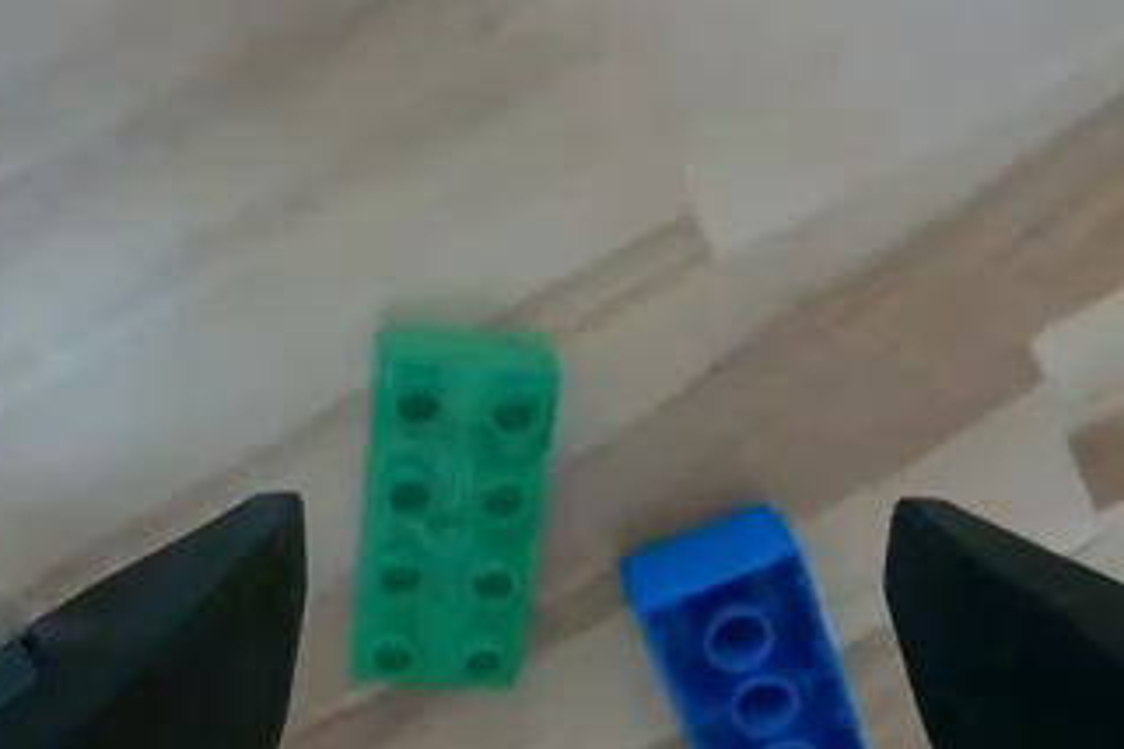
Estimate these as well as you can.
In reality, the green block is 0.030 metres wide.
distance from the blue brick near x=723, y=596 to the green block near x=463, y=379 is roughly 0.063 metres
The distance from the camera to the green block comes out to 0.192 metres.
